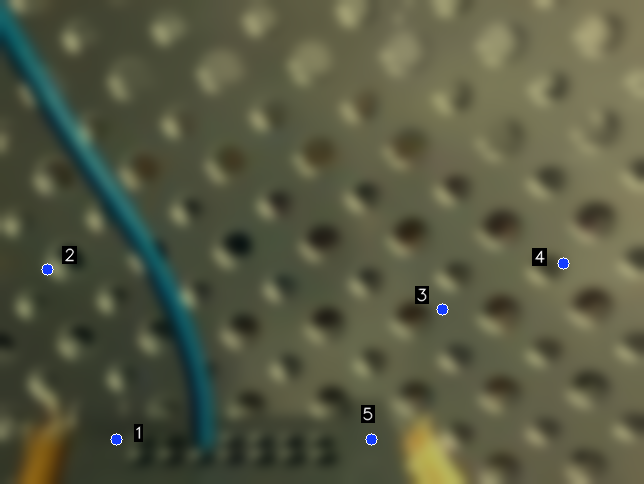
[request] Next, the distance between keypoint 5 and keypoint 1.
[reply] 1.3 inches.
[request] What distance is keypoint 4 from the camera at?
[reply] 9.1 inches.
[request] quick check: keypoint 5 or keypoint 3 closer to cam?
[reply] Keypoint 5.
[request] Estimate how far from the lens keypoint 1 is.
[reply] 4.7 inches.
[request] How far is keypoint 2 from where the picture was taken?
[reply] 9.0 inches.
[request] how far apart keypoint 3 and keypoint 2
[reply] 3.7 inches.
